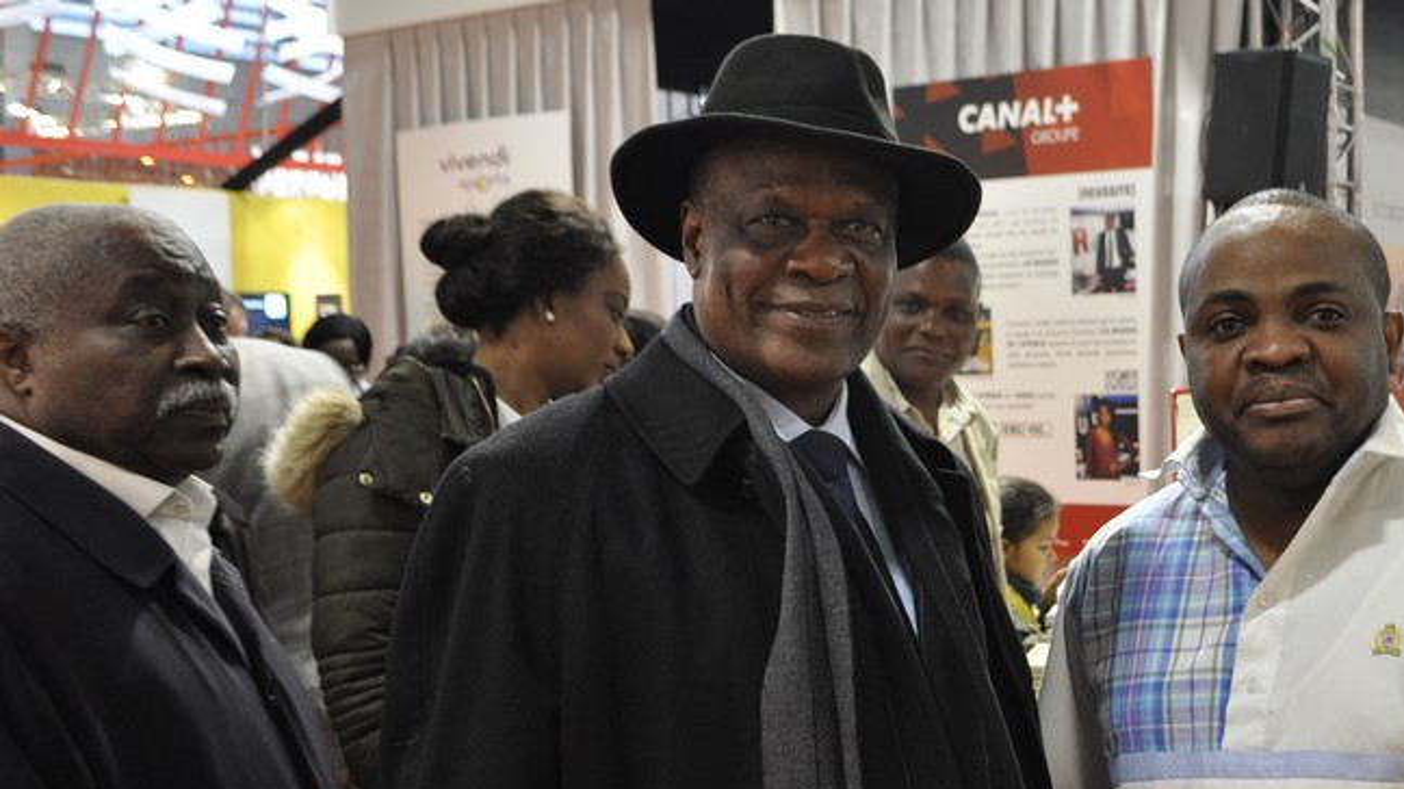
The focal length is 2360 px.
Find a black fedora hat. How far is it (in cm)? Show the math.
Pixel: (800, 113)
Edges: (627, 139), (973, 174)
Size in pixels = sqrt((973 - 627)^2 + (174 - 139)^2) = 348 px
Actual size: about 32.4 cm
Depth = focal length * actual size / size in pixels = 2360 * 32.4 / 348 = 219.7 cm
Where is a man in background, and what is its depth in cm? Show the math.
Pixel: (939, 360)
Edges: (917, 265), (999, 568)
Size in pixels = sqrt((999 - 917)^2 + (568 - 265)^2) = 314 px
Actual size: about 47.4 cm
Depth = focal length * actual size / size in pixels = 2360 * 47.4 / 314 = 356.3 cm
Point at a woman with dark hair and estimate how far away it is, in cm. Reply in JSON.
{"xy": [423, 425], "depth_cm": 269.3}
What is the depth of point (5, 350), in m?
2.298
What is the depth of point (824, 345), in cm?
218.0
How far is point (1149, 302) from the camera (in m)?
5.131
